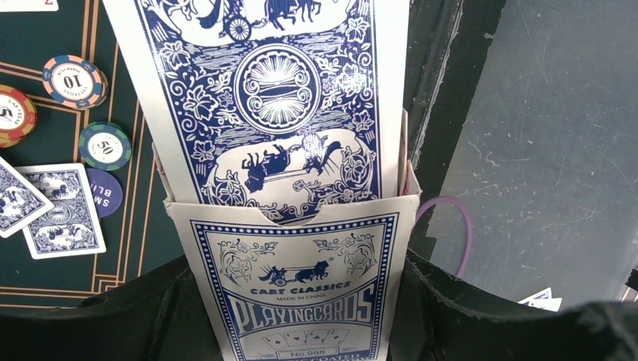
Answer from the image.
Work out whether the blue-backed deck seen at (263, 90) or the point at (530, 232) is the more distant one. The point at (530, 232) is deeper.
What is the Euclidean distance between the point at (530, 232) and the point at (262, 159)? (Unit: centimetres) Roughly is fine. They're about 47 cm apart.
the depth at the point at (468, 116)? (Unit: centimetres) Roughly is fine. Somewhere near 36 cm.
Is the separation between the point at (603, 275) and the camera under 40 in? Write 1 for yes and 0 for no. 1
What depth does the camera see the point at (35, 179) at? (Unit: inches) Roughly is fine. Approximately 11 in.
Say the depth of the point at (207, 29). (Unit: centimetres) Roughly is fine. That's 7 cm.
